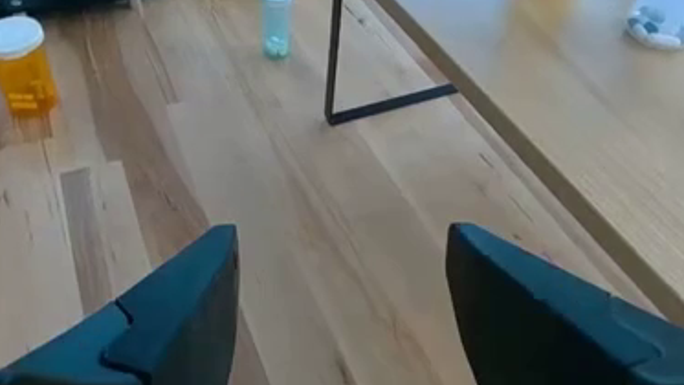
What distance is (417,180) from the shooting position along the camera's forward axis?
1.420 feet

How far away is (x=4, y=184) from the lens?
0.396m

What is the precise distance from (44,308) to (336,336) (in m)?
0.171

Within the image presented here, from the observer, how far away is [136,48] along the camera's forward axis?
1.668ft

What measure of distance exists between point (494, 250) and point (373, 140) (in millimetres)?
365

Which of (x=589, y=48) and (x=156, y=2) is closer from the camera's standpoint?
(x=589, y=48)

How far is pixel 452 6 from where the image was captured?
1.053 ft

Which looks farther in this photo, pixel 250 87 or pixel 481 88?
pixel 250 87

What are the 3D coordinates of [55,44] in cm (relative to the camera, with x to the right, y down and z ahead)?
(-25.5, -13.1, 50.3)

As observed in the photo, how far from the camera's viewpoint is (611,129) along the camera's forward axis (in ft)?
0.864

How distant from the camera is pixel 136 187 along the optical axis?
15.97 inches

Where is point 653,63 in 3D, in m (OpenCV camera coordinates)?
(0.150, -0.063, 0.294)

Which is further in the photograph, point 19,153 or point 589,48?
point 19,153

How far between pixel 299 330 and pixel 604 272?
0.198 meters

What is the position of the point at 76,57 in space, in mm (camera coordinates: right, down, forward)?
(-231, -116, 492)

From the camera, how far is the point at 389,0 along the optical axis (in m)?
0.327

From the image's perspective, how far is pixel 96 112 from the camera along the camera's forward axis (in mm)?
450

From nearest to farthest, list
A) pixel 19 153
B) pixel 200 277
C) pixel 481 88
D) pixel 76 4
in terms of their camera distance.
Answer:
pixel 200 277 < pixel 481 88 < pixel 19 153 < pixel 76 4

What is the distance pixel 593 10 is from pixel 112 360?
327mm

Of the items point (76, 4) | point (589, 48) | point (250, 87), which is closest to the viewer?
point (589, 48)

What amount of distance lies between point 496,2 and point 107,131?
11.53 inches

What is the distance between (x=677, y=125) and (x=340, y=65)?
0.991 ft

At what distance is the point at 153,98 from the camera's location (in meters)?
0.467
